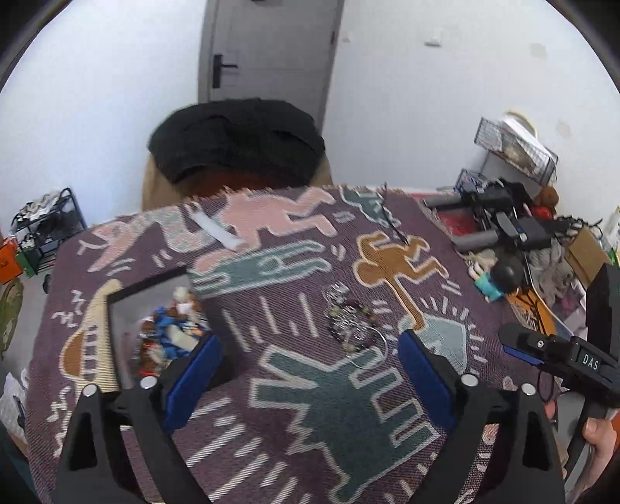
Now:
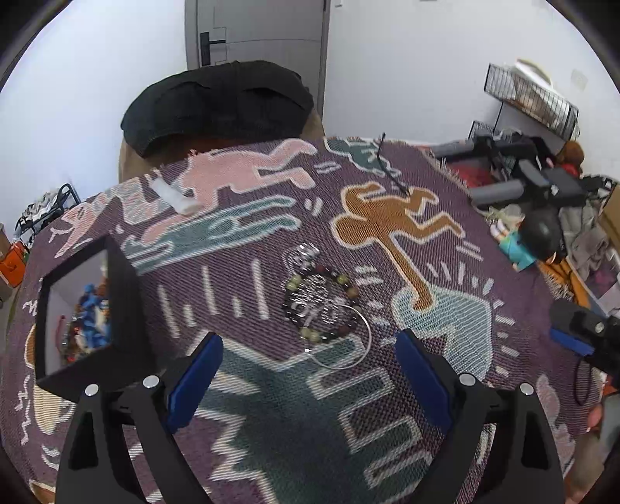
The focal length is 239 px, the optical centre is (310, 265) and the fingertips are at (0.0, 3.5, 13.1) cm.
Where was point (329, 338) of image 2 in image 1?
[360, 349]
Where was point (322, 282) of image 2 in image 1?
[353, 311]
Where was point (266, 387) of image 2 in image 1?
[322, 382]
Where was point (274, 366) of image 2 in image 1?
[325, 368]
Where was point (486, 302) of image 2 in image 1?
[463, 325]
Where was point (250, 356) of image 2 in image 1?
[308, 362]
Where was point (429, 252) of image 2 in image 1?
[422, 290]
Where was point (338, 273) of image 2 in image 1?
[362, 305]
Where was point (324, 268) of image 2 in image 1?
[353, 302]
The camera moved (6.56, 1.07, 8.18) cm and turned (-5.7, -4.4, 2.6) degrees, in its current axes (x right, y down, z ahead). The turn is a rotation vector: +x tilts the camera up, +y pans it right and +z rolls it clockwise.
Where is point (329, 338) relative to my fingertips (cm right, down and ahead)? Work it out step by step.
Same point in image 1: (360, 349)
Lens distortion: too large to triangulate
Depth by eye ≈ 17.2 cm
Right of the camera ≈ 1.4 cm
Down from the camera ≈ 5.4 cm
Offset = (right, down, depth) - fingertips = (1.4, 5.4, 17.2) - (0.0, 3.5, 13.1) = (1.4, 1.9, 4.1) cm
Between the fingers? no
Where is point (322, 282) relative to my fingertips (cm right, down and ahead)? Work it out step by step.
Same point in image 1: (353, 311)
Lens distortion: small
Without the rotation = (353, 311) rotated by (5.7, 4.4, -2.6) degrees = (373, 285)
Disparity in x = 373 - 322 = 51 px
Pixels from centre = 373 - 310 = 63 px
Depth = (focal length × move right - pixels from centre × move ahead) / disparity = (239 × 6.56 - 63 × 8.18) / 51 = (1567.84 - 515.34) / 51 = 1052.5 / 51 = 20.6 cm
Right of the camera = (x - centre x) × depth / focal length = (322 - 310) × 20.6 / 239 = 1.0 cm
Down from the camera = (y - centre y) × depth / focal length = (282 - 265) × 20.6 / 239 = 1.5 cm
Offset = (right, down, depth) - fingertips = (1.0, 1.5, 20.6) - (0.0, 3.5, 13.1) = (1.0, -2.0, 7.5) cm
Between the fingers? no
